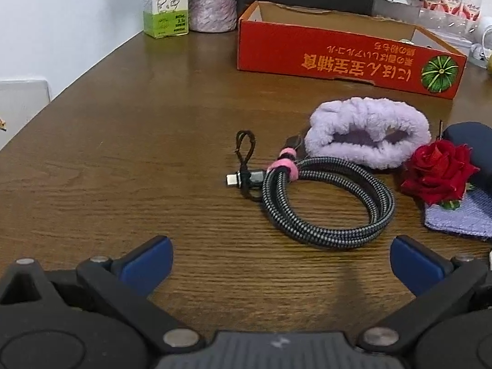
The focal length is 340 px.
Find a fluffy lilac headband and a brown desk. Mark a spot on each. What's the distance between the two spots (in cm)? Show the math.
Fluffy lilac headband: pixel (368, 135), depth ≈ 26.0 cm
Brown desk: pixel (100, 142), depth ≈ 27.2 cm
Difference across the image ≈ 22.8 cm
Depth difference = 27.2 - 26.0 = 1.2 cm
Distance = √(difference across the image² + depth difference²) = √(22.8² + 1.2²) = 22.8 cm
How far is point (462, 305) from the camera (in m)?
0.08
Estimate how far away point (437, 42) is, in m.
0.52
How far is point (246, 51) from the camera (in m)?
0.43
